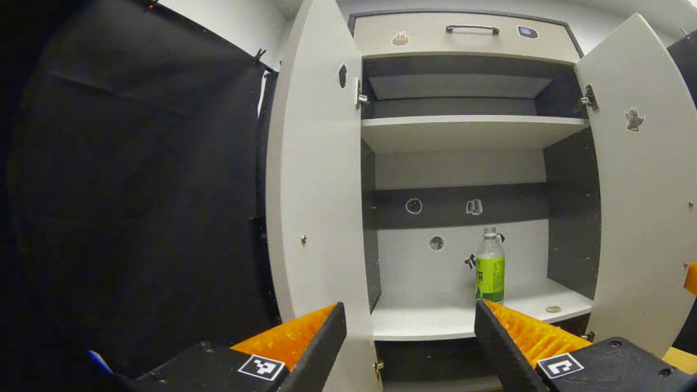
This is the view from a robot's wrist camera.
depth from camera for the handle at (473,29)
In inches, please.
15.4 inches

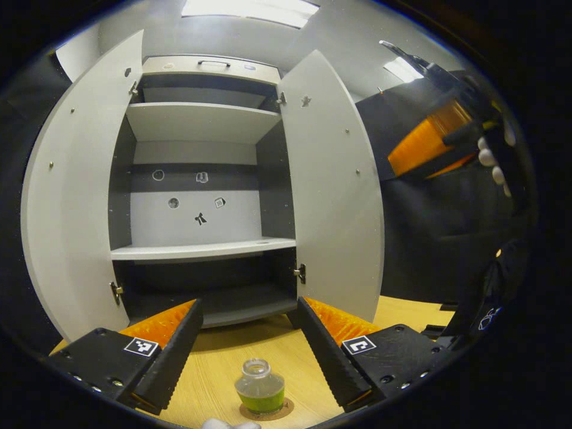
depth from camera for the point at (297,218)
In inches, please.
20.0 inches

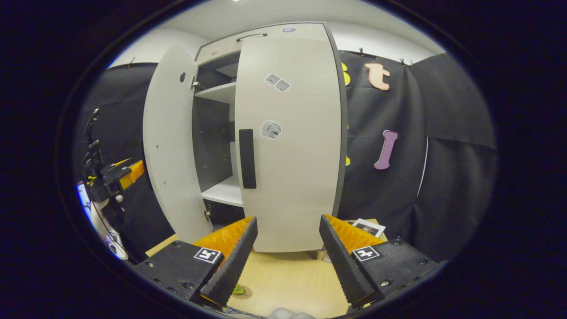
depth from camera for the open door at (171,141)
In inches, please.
13.1 inches

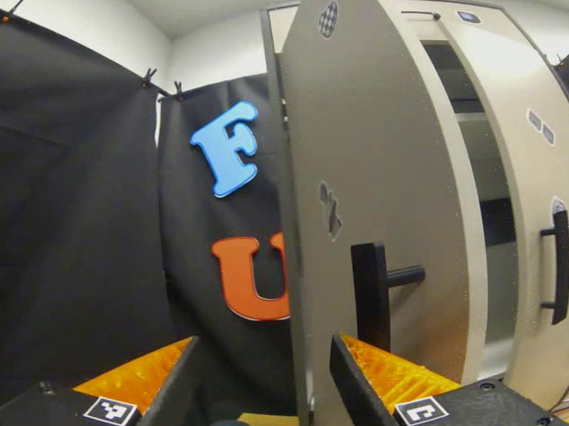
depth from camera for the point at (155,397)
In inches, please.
2.9 inches

